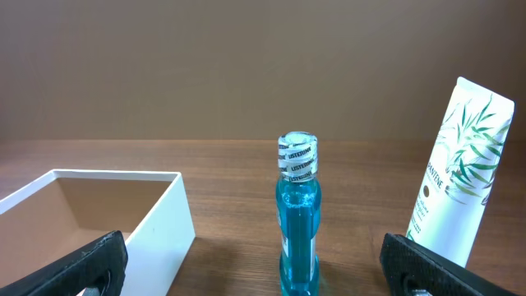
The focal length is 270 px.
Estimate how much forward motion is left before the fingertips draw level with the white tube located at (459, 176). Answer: About 8.4 cm.
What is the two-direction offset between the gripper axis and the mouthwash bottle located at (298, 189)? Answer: 2.7 cm right / 3.8 cm down.
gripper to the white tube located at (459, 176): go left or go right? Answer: Right.
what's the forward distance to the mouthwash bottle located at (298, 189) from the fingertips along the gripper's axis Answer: About 9.3 cm.
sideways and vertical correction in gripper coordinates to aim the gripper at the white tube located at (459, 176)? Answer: 13.4 cm right / 2.1 cm down.
